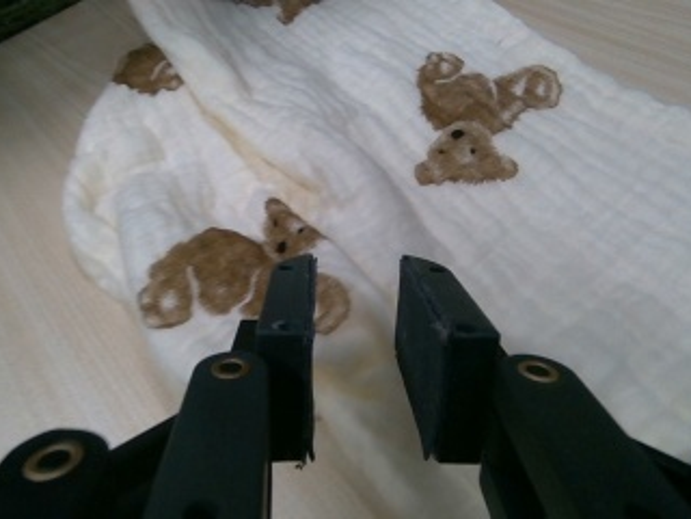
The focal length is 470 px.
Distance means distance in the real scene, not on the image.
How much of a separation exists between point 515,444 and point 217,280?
10.0 centimetres

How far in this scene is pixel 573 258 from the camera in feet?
0.530

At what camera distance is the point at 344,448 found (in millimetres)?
135

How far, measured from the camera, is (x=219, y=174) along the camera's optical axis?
7.75 inches

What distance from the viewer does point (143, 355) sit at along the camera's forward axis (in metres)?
0.155

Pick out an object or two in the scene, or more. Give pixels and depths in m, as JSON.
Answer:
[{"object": "cloth", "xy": [612, 217], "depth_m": 0.169}]

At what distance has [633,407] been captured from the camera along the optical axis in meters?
0.135

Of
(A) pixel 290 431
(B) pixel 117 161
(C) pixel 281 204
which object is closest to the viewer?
(A) pixel 290 431

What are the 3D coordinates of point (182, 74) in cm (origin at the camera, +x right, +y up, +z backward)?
(-8.4, 9.5, -23.4)

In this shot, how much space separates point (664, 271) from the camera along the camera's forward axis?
0.512ft

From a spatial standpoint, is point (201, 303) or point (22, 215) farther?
point (22, 215)

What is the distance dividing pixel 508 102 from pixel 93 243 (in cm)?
18.2

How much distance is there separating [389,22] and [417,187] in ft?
0.365

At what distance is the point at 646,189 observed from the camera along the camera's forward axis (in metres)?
0.174

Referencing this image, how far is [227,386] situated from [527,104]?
185 mm

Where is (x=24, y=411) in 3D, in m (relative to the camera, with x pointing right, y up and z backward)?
(-0.107, -0.051, -0.148)

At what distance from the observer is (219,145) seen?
0.674ft

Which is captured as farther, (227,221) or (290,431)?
(227,221)
